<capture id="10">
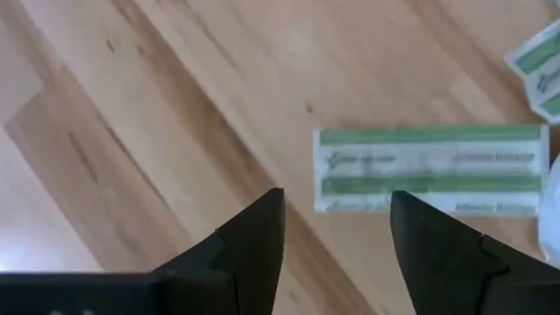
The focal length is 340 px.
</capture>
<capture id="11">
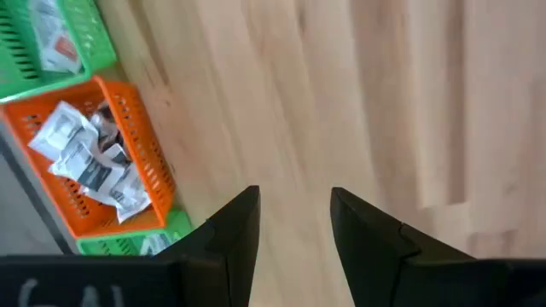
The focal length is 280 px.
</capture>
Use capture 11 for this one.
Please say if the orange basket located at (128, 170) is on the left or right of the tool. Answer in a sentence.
Relative to my fingers, the orange basket located at (128, 170) is on my left.
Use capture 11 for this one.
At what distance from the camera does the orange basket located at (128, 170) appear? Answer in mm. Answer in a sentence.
From the look of it, the orange basket located at (128, 170) is 271 mm from the camera.
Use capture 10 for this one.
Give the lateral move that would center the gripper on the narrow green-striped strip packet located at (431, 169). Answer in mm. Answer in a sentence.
Seen from the wrist camera, the narrow green-striped strip packet located at (431, 169) is offset from the fingertips by 35 mm right.
